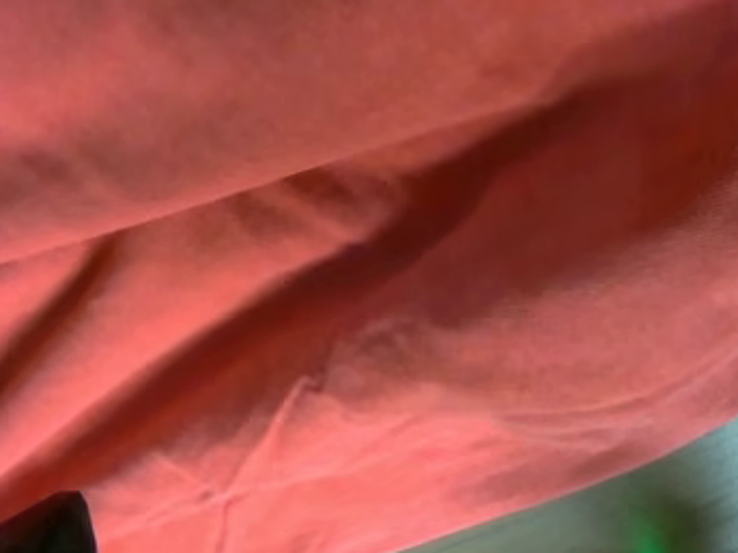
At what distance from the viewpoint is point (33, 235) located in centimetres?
20.2

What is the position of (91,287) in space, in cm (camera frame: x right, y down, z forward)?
(-8.3, 0.3, 21.5)

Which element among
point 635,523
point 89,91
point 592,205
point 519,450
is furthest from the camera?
point 635,523

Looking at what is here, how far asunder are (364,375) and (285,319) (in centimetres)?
3.3

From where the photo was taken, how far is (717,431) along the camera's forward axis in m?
0.22

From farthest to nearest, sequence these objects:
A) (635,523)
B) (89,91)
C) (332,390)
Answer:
(635,523) → (332,390) → (89,91)

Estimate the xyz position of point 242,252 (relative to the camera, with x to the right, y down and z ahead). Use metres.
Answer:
(-0.035, -0.007, 0.200)

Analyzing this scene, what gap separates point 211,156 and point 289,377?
0.07 meters

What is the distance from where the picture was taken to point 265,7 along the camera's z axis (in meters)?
0.16

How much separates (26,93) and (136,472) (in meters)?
0.14

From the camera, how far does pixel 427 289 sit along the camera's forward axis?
175 mm

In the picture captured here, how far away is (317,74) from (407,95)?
2.2 cm

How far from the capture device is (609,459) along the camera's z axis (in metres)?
0.22

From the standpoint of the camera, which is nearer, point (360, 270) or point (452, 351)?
point (452, 351)

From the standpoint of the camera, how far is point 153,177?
188 millimetres

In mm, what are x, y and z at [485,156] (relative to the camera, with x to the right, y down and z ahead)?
(29, -30, 172)

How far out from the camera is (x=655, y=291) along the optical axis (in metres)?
0.15

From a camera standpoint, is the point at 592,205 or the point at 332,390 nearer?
the point at 592,205

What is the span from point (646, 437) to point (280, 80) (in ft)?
0.49

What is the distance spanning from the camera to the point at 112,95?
17.7 centimetres

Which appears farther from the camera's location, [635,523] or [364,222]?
[635,523]

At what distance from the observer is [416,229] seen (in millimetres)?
186

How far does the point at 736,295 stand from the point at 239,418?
0.15m
